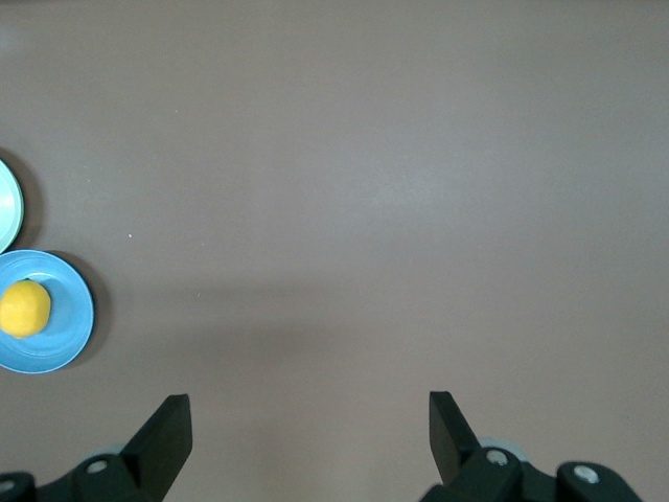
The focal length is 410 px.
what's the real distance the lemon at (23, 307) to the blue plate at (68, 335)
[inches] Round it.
3in
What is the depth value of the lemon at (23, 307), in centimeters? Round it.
60cm
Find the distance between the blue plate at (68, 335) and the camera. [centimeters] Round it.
65cm
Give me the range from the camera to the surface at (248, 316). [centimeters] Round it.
65cm
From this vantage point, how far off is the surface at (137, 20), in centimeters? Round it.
62cm
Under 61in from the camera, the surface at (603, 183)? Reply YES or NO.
YES
